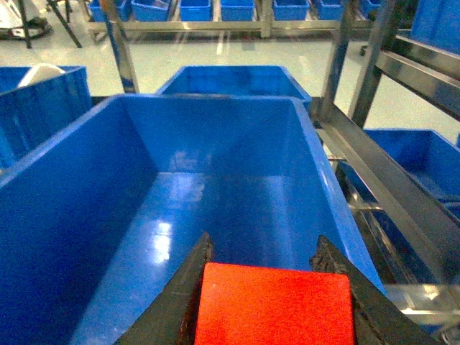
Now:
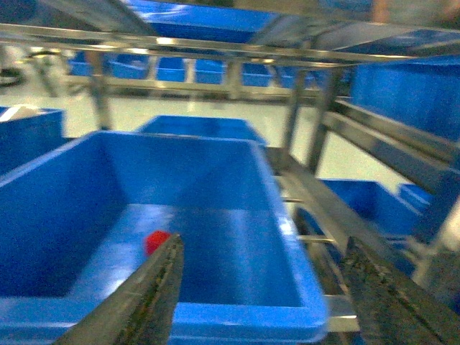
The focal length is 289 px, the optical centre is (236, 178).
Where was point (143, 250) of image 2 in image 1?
[177, 229]
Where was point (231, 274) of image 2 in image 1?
[273, 257]
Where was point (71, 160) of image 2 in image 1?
[91, 133]
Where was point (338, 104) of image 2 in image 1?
[396, 40]
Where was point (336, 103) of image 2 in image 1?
[394, 40]
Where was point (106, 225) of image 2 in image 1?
[136, 198]
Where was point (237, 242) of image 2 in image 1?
[278, 217]
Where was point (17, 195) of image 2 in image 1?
[33, 185]
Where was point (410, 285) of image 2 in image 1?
on the gripper
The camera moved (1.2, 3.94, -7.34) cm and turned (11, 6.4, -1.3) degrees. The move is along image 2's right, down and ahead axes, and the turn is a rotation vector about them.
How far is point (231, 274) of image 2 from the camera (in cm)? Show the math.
Same point in image 1: (273, 257)
Lens distortion: small
With the camera's turn undone = (273, 257) rotated by (-11, -6.4, 1.3) degrees = (239, 320)
Disparity in y = 320 - 274 = 46 px
Pixels from centre = 320 - 178 = 142 px
Depth = (focal length × move down - pixels from centre × move ahead) / disparity = (289 × 3.94 - 142 × (-7.34)) / 46 = (1138.66 - (-1042.28)) / 46 = 2180.94 / 46 = 47.4 cm
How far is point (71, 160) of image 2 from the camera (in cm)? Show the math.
Same point in image 1: (91, 133)
Lens distortion: small
With the camera's turn undone = (91, 133) rotated by (-11, -6.4, 1.3) degrees = (51, 184)
Disparity in y = 184 - 160 = 24 px
Pixels from centre = 184 - 178 = 6 px
Depth = (focal length × move down - pixels from centre × move ahead) / disparity = (289 × 3.94 - 6 × (-7.34)) / 24 = (1138.66 - (-44.04)) / 24 = 1182.7 / 24 = 49.3 cm
